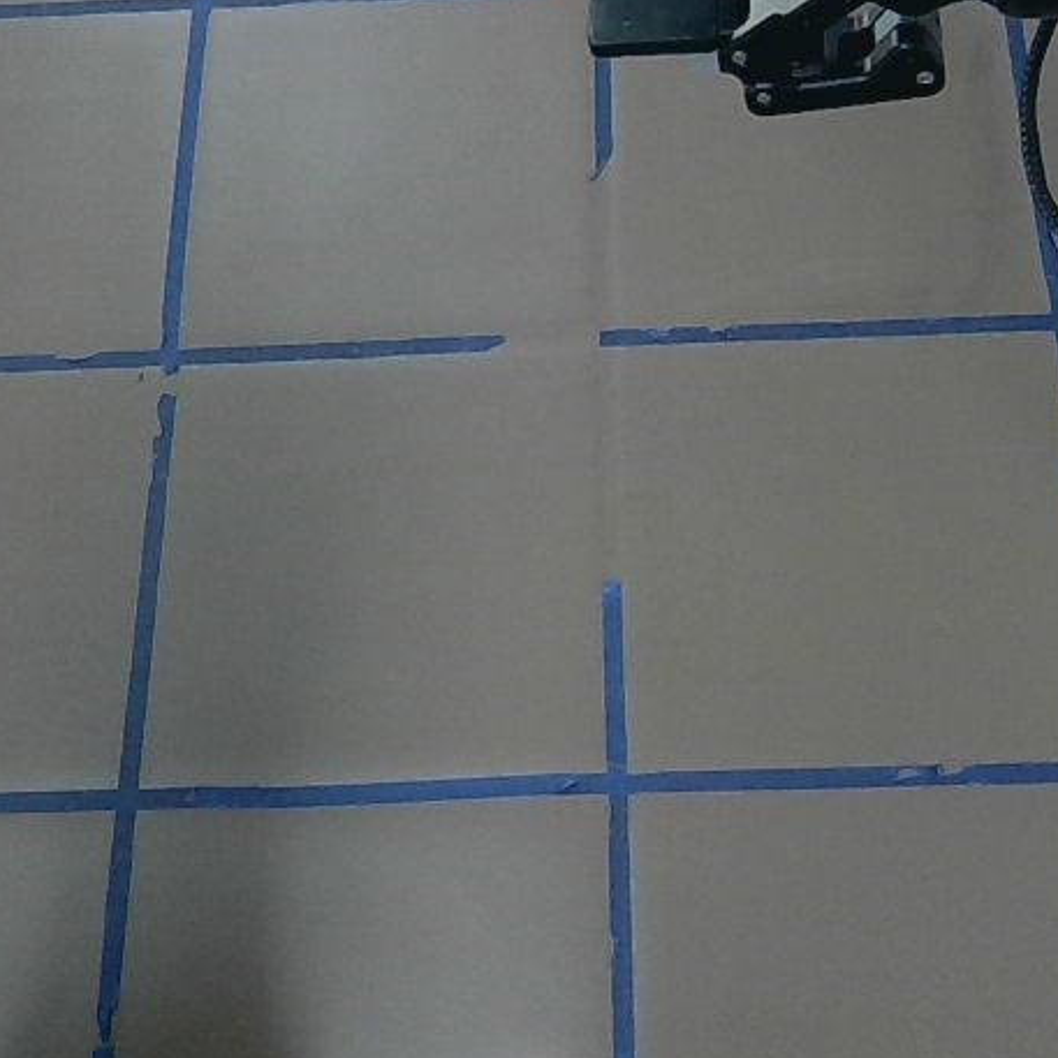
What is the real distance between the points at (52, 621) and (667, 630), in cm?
31.7
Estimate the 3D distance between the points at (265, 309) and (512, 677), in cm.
25.4
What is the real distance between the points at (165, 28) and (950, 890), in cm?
66.1
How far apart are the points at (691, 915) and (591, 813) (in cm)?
6.6
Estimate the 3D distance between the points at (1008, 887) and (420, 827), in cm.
28.0
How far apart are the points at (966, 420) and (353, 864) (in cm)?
38.7
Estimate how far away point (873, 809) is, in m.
0.772
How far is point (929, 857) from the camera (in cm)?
76.7
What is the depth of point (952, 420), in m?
0.859
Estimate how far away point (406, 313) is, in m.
0.901
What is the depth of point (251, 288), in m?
0.908
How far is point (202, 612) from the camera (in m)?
0.832
